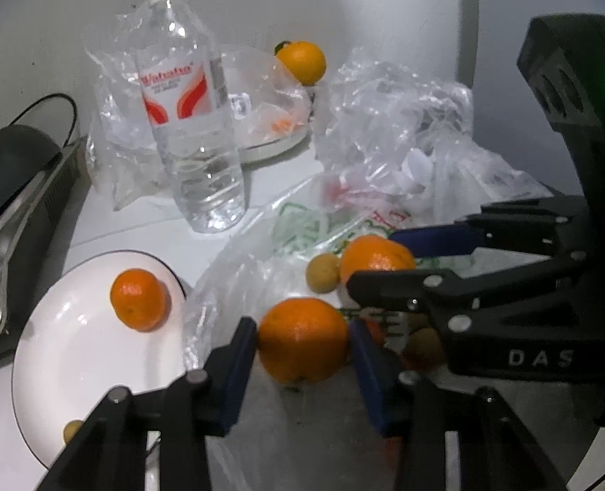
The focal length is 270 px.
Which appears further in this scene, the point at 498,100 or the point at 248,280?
the point at 498,100

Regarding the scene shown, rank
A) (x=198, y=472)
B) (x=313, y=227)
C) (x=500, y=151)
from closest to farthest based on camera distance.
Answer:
(x=198, y=472) < (x=313, y=227) < (x=500, y=151)

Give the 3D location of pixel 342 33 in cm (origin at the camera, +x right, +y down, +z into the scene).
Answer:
(8.9, -47.0, 46.4)

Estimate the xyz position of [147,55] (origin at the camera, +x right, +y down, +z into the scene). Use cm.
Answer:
(-10.6, -13.4, 13.1)

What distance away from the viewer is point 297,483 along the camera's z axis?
0.317ft

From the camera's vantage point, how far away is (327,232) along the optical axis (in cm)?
21.7

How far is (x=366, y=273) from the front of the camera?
0.124 meters

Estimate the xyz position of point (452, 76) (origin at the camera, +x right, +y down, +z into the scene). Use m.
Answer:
(0.459, -0.529, 0.625)

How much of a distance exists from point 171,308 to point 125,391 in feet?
0.357

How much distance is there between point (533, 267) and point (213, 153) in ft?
0.691

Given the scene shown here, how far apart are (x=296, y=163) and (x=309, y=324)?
0.847 ft

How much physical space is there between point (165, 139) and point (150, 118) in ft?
0.070

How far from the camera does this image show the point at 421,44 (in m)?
0.530

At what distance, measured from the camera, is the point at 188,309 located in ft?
0.383

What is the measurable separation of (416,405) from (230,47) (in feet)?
1.158

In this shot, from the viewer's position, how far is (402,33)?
49.7 cm

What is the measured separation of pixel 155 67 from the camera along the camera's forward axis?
137 mm

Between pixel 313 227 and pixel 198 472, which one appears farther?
pixel 313 227

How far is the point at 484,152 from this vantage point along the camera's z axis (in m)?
0.205

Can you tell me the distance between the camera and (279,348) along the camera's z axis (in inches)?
4.25

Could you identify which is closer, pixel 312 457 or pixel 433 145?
pixel 312 457

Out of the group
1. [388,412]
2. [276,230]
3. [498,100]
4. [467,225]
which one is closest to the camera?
[388,412]

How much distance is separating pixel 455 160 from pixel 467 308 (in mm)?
181
